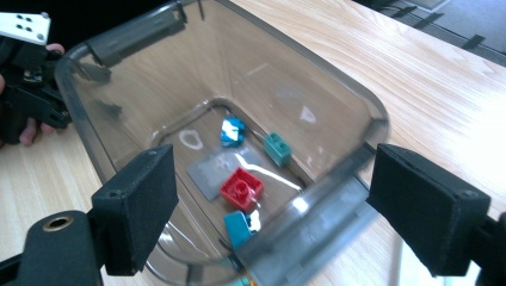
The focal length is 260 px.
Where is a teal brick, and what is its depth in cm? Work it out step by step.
Location: (277, 148)
Edges: (266, 138), (289, 161)
Size in pixels = √((289 − 266)² + (161 − 138)²) = 33 px
Real size ≈ 3.5 cm
Depth = focal length × real size ÷ size in pixels = 260 × 3.5 ÷ 33 = 27.6 cm
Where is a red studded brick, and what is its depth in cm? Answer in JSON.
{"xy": [240, 188], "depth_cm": 26.3}
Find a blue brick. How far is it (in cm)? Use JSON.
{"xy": [232, 130], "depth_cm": 29.7}
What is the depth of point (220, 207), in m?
0.27
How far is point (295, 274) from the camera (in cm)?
13.0
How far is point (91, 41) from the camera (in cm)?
23.1
